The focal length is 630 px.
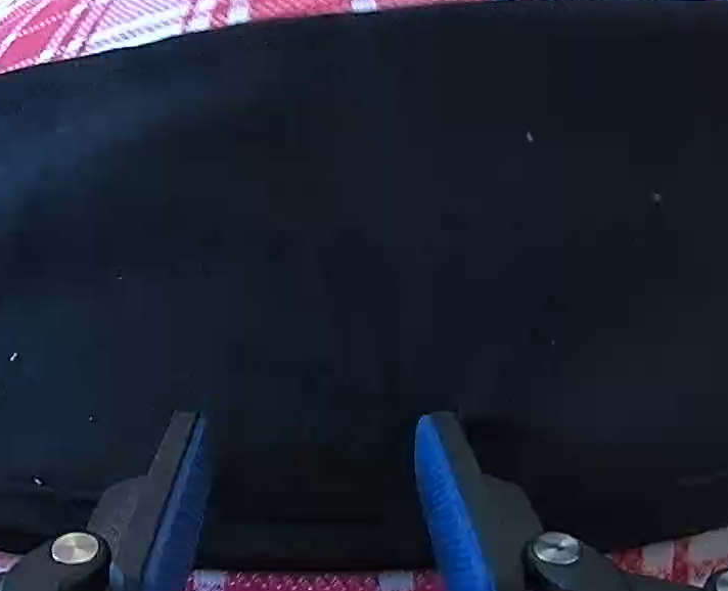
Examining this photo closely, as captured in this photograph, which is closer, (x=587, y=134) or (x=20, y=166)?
(x=587, y=134)

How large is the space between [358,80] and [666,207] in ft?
0.26

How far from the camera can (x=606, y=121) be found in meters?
0.13

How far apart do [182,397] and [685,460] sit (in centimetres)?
10.1

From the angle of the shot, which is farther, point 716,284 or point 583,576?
point 716,284

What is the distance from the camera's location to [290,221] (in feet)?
0.45

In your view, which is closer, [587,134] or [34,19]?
[587,134]

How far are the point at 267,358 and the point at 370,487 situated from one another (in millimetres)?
33

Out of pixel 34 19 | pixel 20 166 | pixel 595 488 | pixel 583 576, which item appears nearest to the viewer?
pixel 583 576

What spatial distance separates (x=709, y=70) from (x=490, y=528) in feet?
0.39

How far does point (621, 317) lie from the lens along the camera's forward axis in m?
0.12

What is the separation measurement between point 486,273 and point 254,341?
0.05 meters

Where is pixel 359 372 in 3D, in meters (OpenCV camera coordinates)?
(-0.001, 0.015, 0.121)

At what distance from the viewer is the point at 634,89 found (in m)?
0.13

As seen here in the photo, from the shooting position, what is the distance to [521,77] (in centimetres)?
14.0

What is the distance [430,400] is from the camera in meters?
0.12

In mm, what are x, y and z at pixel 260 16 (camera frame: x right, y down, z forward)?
(-33, -91, 188)

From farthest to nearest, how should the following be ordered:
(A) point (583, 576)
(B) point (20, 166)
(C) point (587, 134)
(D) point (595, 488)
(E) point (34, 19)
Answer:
1. (E) point (34, 19)
2. (B) point (20, 166)
3. (C) point (587, 134)
4. (D) point (595, 488)
5. (A) point (583, 576)

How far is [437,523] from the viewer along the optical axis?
0.10 m

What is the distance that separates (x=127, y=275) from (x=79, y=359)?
0.076ft

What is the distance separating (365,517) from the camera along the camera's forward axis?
0.374 ft

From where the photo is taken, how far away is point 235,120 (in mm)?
148

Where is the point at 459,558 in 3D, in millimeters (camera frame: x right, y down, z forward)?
(14, 38, 85)
